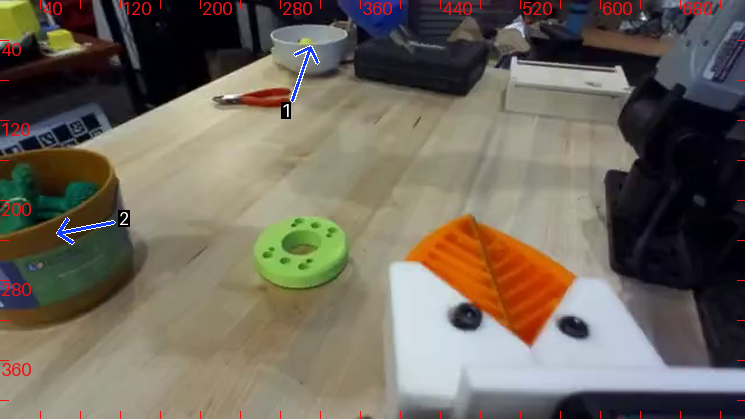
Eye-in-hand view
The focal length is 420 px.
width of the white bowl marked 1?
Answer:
About 15 cm.
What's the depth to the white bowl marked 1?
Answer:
About 78 cm.
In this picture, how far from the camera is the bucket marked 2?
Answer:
About 31 cm.
